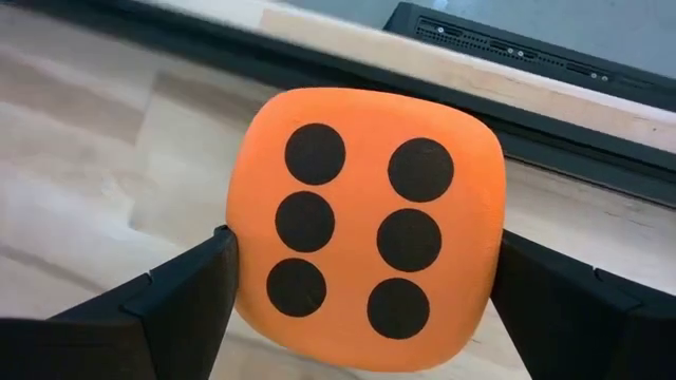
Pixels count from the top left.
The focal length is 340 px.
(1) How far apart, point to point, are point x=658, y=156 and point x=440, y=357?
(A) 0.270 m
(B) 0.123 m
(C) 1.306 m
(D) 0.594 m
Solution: B
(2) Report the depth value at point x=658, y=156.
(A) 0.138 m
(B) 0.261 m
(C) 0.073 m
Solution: A
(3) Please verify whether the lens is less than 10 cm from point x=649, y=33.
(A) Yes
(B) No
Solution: B
